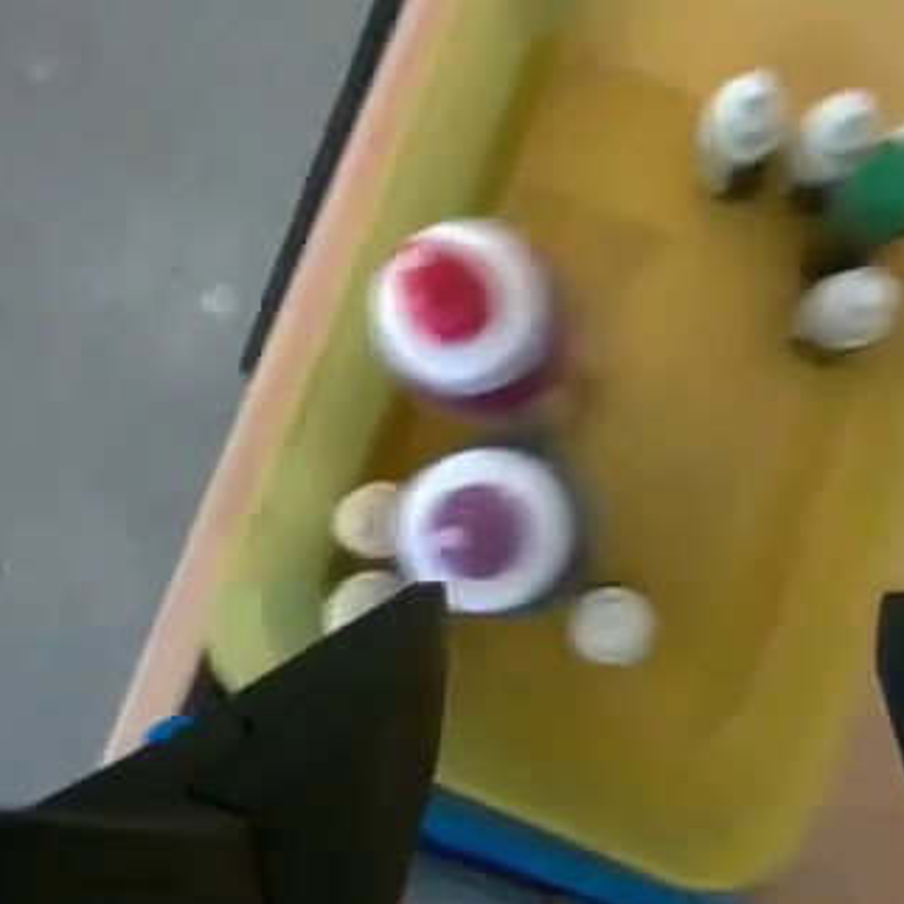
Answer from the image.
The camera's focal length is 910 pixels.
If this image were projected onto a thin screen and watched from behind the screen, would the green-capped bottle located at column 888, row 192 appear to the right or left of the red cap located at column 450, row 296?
Left.
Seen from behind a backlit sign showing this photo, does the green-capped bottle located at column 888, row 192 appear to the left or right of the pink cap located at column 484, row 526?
Left.
